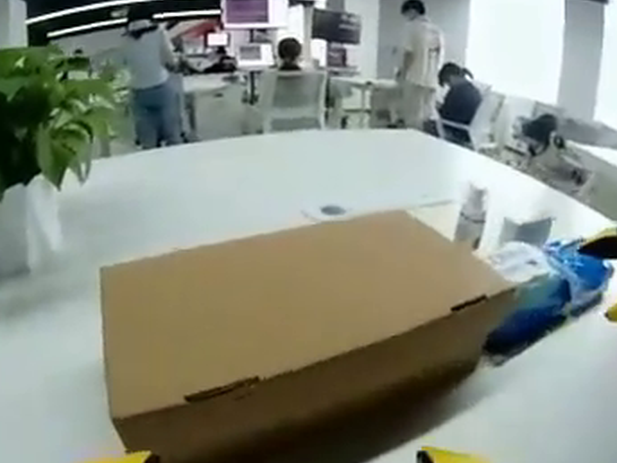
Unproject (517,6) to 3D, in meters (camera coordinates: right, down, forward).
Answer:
(3.081, -3.443, 4.265)

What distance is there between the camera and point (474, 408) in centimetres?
27.2

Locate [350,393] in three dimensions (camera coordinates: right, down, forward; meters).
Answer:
(0.028, 0.103, 0.227)

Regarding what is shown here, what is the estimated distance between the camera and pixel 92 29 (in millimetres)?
5209

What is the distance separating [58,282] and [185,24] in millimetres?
6699

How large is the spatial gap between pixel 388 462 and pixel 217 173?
66.1cm

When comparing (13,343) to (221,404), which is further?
(13,343)

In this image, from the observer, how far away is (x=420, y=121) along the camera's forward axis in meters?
3.545

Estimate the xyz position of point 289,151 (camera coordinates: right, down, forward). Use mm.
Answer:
(-45, -200, 934)

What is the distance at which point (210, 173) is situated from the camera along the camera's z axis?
772mm

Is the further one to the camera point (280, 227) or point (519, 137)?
point (519, 137)

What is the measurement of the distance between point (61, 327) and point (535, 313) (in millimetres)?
503

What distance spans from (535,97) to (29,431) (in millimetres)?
5821

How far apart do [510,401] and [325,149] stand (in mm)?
786

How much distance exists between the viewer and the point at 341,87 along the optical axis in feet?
13.110

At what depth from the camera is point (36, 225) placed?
418 mm

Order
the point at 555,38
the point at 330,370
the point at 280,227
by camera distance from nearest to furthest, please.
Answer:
the point at 330,370
the point at 280,227
the point at 555,38

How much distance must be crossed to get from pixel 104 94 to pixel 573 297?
67.9 centimetres

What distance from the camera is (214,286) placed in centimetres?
25.5

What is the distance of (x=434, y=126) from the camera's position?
130.38 inches

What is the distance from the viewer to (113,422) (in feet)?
0.498

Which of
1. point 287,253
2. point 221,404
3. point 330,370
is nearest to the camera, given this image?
point 221,404
